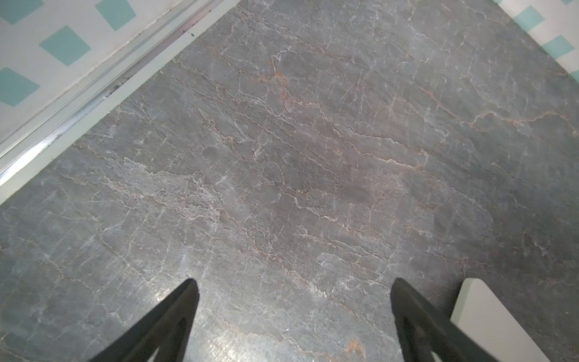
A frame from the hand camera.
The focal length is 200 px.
For this image, is the camera closer to point 148,76 or not, when compared with point 413,45? Return a boolean. -> True
What is the distance between the camera and point 406,224 in inches? Digits only. -> 8.4
need distance point 148,76 to point 138,304
(Unit: inches) Digits only. -> 7.6
What distance separates point 511,232 from the camera in inches? Digits only. -> 9.2
Depth estimate for point 74,252, please. (Unit: inches) Digits only. -> 6.5
